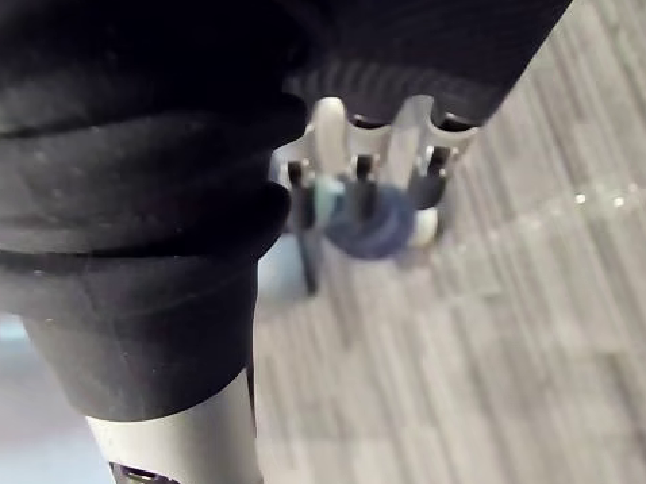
Give me the depth of the surface at (122,476). Answer in a sentence. The surface at (122,476) sits about 157 mm away.
How far away from the viewer does the surface at (45,248) sit? Tell me briefly. Approximately 71 mm.
How much distance lies between the surface at (122,476) and the surface at (45,248), point to point? Tell me briefly. Close to 128 mm.
what depth is the surface at (166,317) at
Tell me briefly. Estimated at 75 mm.
Say the depth of the surface at (50,23). Tell me briefly. 77 mm.
Estimate depth: the surface at (293,4). Tell me briefly. About 69 mm.
